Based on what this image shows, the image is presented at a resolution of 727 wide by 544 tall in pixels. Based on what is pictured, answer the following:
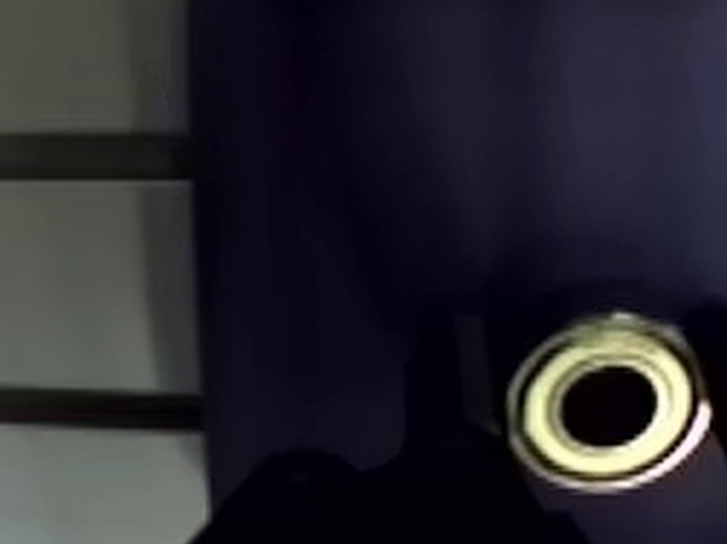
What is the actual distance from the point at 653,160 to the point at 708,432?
0.054 meters

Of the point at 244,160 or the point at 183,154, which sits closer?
the point at 244,160

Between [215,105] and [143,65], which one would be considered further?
[143,65]

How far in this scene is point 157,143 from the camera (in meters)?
0.178

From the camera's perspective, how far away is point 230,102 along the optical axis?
0.145 meters

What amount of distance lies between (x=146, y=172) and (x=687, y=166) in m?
0.087

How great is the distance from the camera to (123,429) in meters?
0.203

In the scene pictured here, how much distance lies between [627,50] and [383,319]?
0.058 meters

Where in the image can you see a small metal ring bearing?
(609,406)

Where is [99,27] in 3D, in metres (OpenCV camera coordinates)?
(-0.041, -0.038, 0.167)

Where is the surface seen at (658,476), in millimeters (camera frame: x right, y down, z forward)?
(53, 37, 194)

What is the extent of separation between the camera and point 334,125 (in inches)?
6.53

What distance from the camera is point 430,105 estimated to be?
0.538 feet

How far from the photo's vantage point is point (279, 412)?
7.23 inches

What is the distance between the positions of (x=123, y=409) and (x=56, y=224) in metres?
0.040

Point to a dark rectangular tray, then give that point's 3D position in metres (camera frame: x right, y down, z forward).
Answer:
(351, 68), at (-0.002, -0.030, 0.162)

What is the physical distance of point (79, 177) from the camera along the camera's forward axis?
0.180 meters

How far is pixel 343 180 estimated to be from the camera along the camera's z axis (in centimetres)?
17.0
